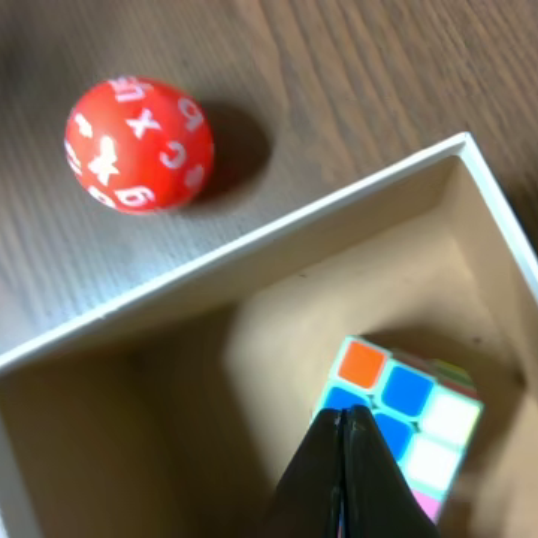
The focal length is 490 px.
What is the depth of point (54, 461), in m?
0.18
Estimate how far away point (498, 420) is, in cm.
23.1
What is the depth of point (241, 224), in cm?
25.6
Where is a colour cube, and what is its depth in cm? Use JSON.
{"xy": [416, 390], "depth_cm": 18.1}
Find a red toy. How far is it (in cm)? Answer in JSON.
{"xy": [138, 126], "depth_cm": 20.4}
